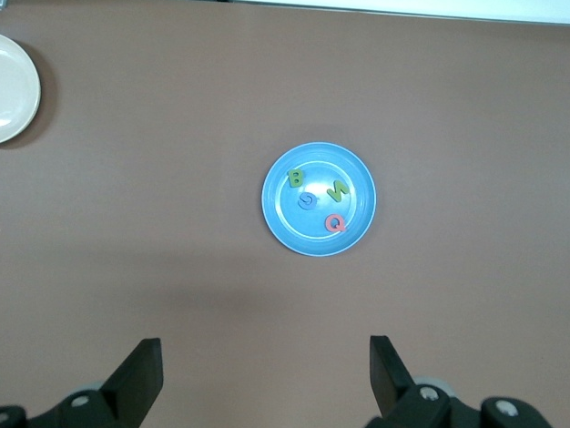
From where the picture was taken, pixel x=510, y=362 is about 0.63 metres away.
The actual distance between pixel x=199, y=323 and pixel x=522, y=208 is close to 0.62 metres.
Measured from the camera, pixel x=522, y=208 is 0.62 metres away.
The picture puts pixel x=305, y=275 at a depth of 0.63 metres.
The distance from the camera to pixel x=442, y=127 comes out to 0.63 metres.
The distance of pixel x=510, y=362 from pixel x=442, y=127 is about 0.44 metres.
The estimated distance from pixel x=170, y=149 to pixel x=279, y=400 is 0.49 metres.
